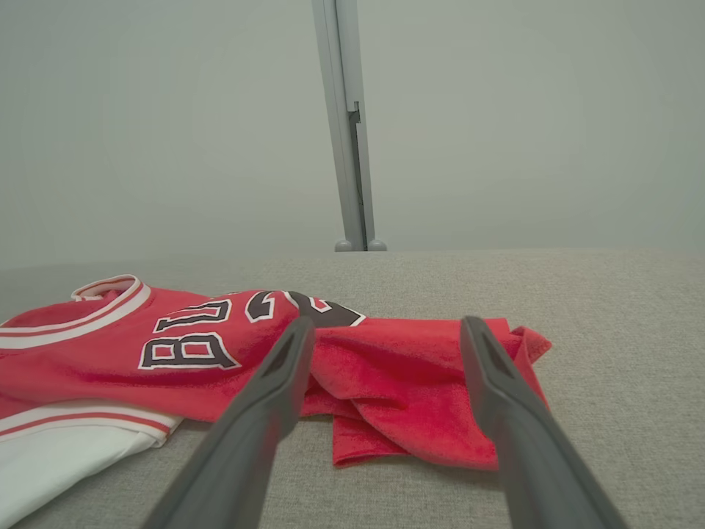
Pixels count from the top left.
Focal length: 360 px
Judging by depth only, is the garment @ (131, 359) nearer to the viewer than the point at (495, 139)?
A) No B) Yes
B
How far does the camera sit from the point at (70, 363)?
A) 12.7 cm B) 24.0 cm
B
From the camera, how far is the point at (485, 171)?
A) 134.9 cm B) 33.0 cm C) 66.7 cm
C
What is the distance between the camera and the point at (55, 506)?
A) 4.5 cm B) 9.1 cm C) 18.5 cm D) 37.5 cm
C
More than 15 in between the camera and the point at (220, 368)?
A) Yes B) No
B
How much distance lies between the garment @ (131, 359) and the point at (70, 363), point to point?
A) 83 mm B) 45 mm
B
